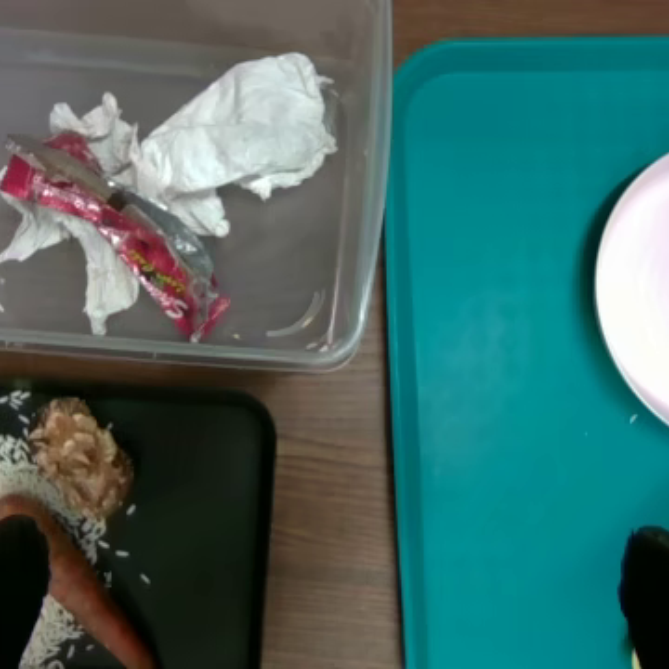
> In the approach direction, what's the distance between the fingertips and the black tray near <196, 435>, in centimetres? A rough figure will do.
21 centimetres
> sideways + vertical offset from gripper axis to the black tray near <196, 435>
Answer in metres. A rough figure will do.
0.08 metres left, 0.13 metres down
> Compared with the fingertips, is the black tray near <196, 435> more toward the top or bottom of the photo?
top
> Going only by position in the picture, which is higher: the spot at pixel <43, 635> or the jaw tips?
the jaw tips
